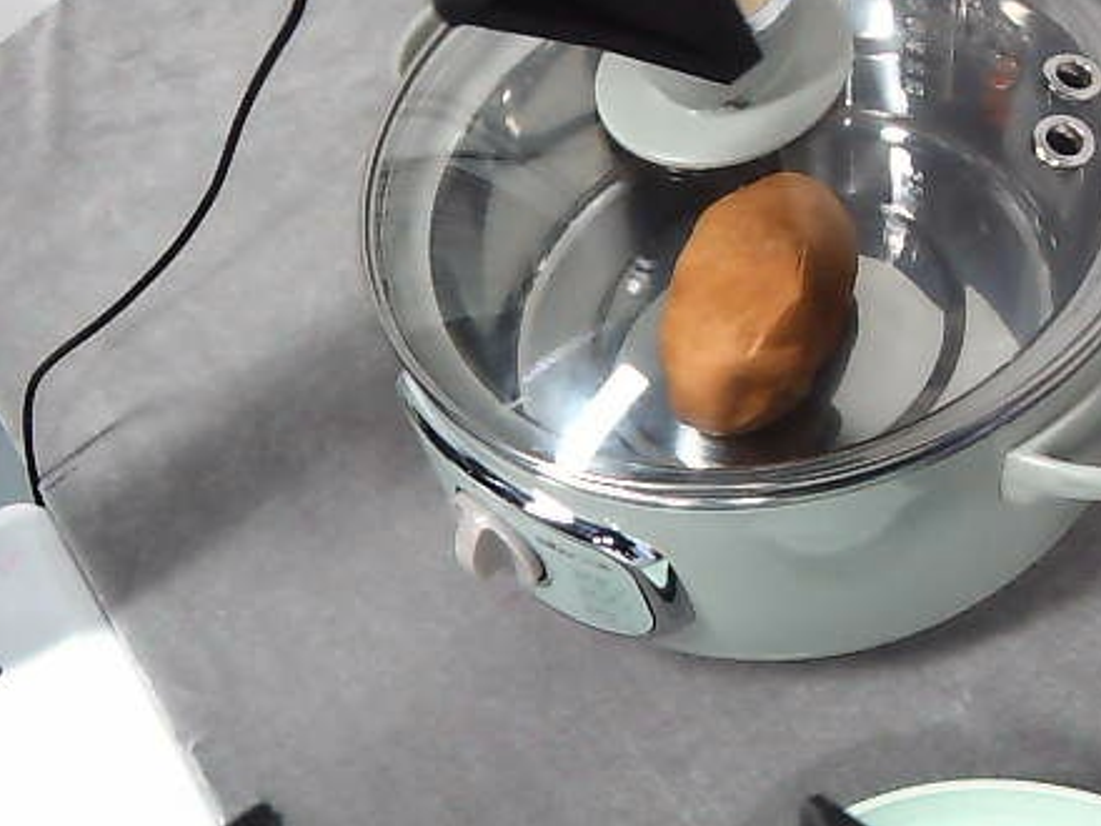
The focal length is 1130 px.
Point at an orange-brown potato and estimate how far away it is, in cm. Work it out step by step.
Location: (761, 281)
Edge pixels: (726, 435), (791, 173)
Span in pixels = √((791 - 726)² + (435 - 173)²) = 270 px
Real span ≈ 8.9 cm
Distance from the camera = focal length · real span / span in pixels = 1130 · 8.9 / 270 = 37.2 cm
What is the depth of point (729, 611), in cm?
34.6
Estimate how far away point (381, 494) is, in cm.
48.8
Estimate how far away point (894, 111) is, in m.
0.40
